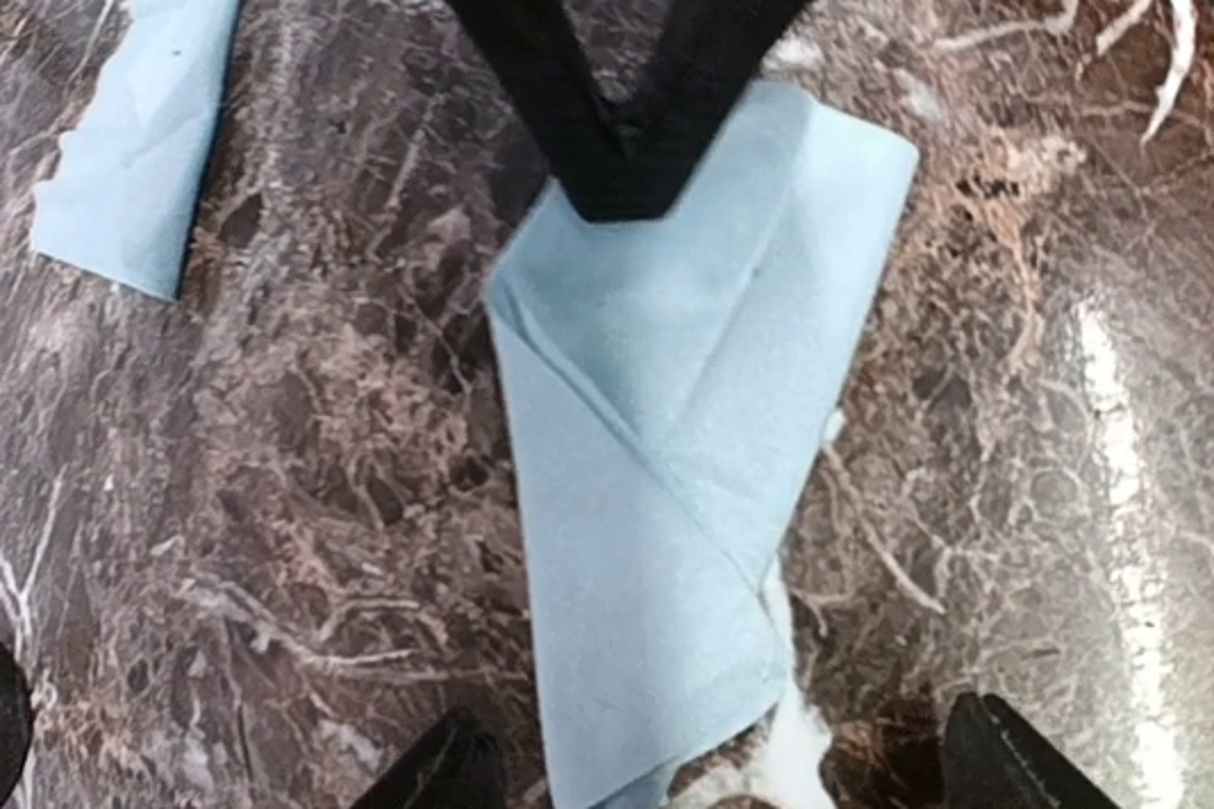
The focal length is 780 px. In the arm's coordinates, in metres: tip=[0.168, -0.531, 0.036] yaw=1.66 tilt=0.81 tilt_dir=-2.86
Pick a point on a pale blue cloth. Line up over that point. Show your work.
Pale blue cloth: pixel (148, 196)
Going straight down, the gripper lands at: (752, 723)
Offset right in the picture ≈ -0.159 m
Offset up in the picture ≈ 0.117 m
Picture right, in the arm's axes = (cos(yaw), sin(yaw)) = (cos(1.66), sin(1.66)) = (-0.089, 0.996)
Picture up, in the arm's axes = (-sin(yaw), cos(yaw)) = (-0.996, -0.089)
Move = offset right × picture right + offset up × picture up = -0.159 × (-0.089, 0.996) + 0.117 × (-0.996, -0.089) = (-0.102, -0.169) m
Target = tip + move = (0.168, -0.531) + (-0.102, -0.169) = (0.066, -0.700) m
Distance to move = √((-0.102)² + (-0.169)²) = 0.197 m
Lined up to begin with (within 0.02 m)? 0.197 ≥ 0.02, so no
